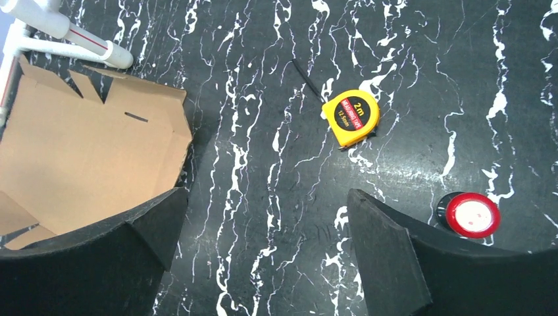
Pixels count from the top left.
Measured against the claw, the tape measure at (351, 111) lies right.
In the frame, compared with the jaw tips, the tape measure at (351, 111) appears higher.
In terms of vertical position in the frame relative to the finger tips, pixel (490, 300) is further down.
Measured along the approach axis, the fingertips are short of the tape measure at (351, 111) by 16.4 centimeters.
